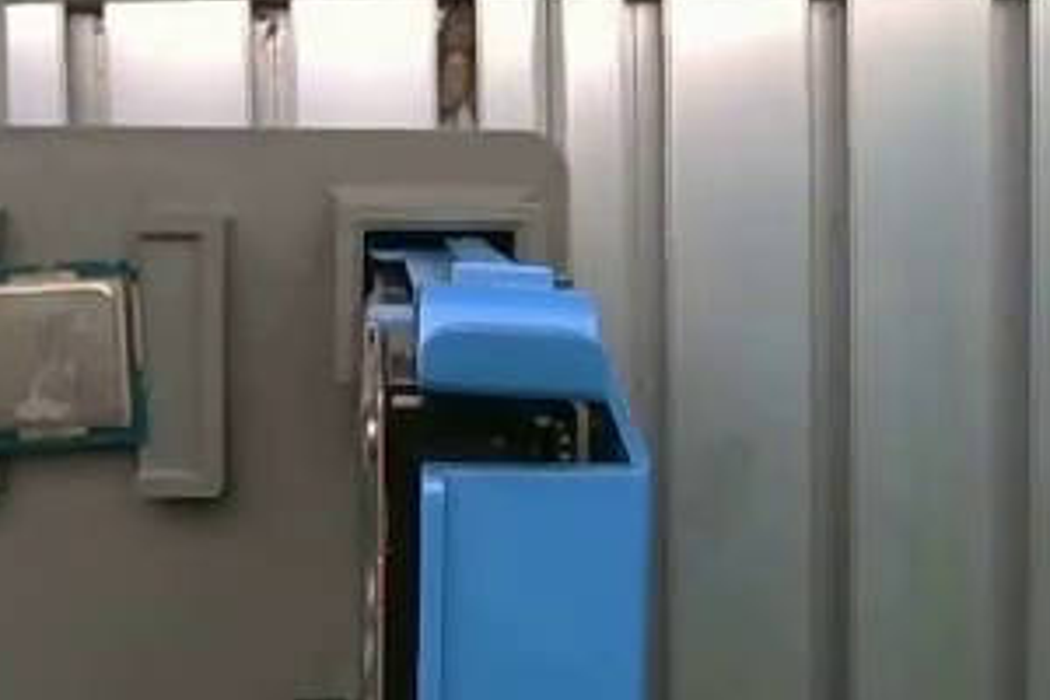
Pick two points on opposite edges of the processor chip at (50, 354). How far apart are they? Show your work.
True size ≈ 3.6 cm
Edges: (47, 268), (55, 446)
Size in the image = √((55 − 47)² + (446 − 268)²) = 178 px
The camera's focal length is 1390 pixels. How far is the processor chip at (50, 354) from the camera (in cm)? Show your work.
Depth = focal length × true size / size in the image = 1390 × 3.6 / 178 = 28.1 cm
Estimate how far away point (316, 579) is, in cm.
29.3
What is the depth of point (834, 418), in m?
0.302
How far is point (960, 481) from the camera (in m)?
0.302
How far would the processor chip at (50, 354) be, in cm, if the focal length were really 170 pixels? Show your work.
Depth = focal length × true size / size in the image = 170 × 3.6 / 178 = 3.4 cm
